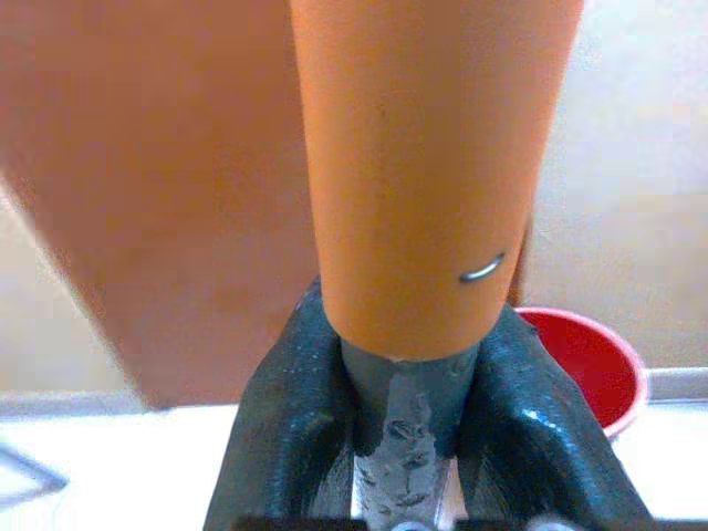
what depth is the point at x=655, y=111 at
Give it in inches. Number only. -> 25
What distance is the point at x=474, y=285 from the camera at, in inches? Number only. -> 2
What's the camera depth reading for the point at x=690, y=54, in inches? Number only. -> 23
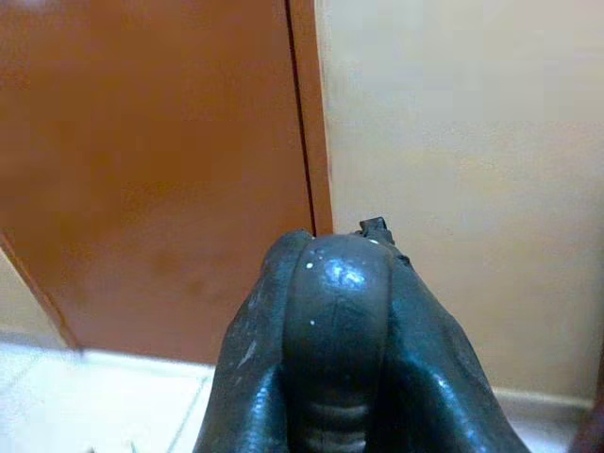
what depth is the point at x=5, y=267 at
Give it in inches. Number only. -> 39
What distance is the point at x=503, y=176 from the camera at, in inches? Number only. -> 21
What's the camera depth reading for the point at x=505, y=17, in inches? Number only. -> 17
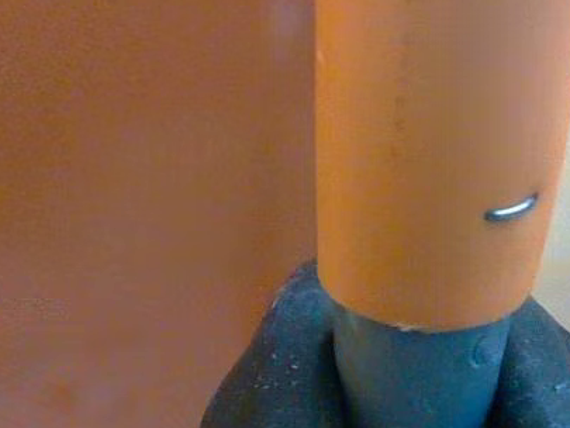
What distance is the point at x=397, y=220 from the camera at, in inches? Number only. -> 2
